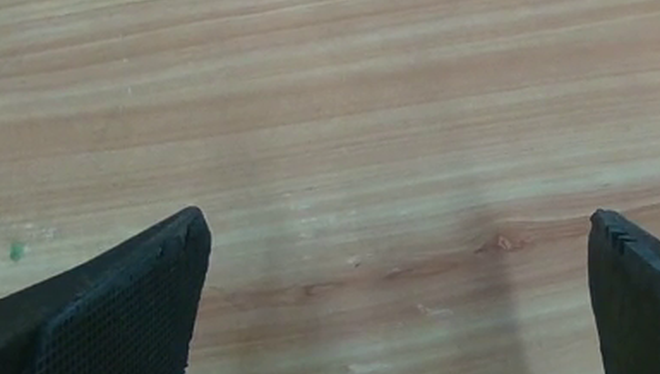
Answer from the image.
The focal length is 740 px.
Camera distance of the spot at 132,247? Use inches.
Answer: 4.9
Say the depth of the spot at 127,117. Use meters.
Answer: 0.204
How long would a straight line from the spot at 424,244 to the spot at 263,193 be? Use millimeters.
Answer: 45
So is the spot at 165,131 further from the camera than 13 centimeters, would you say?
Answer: Yes
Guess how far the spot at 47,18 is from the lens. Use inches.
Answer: 8.4
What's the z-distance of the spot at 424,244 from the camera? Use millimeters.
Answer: 198
